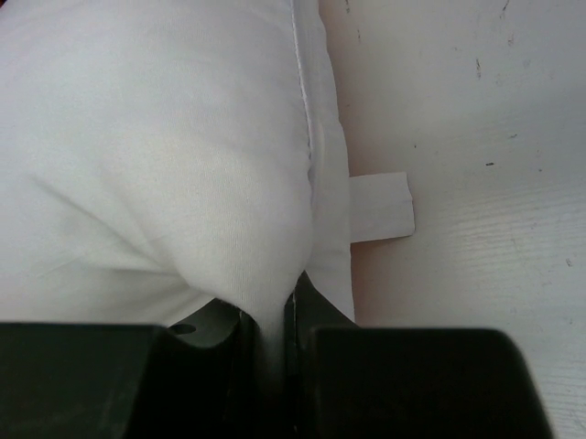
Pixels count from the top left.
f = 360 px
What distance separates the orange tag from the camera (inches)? no orange tag visible
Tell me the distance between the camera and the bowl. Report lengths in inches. bowl not found
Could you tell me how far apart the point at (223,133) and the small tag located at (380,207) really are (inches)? 5.9 inches
